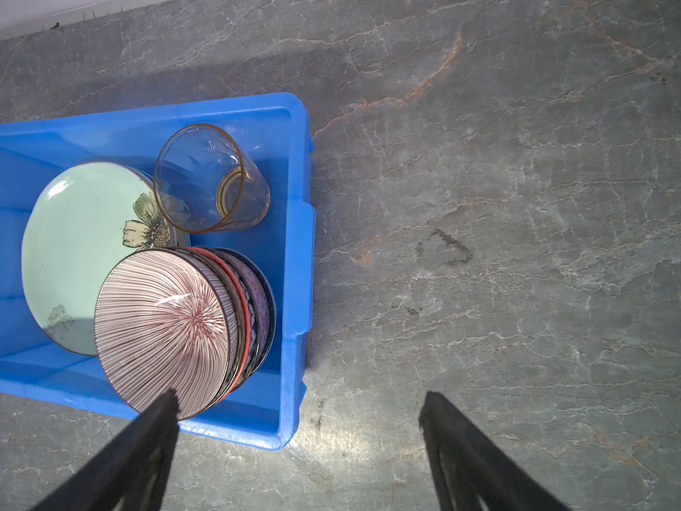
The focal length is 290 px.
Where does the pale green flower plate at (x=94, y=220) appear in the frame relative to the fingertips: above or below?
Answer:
above
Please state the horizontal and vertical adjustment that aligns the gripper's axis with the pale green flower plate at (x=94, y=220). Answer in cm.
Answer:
23.4 to the left and 3.7 down
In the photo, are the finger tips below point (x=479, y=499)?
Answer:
no
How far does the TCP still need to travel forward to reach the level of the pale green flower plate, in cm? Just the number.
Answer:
24.9
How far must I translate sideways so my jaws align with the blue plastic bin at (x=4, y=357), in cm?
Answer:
32.7 to the left
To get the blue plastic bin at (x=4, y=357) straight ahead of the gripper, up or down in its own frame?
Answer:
down
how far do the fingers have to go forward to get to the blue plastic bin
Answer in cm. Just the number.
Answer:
17.5
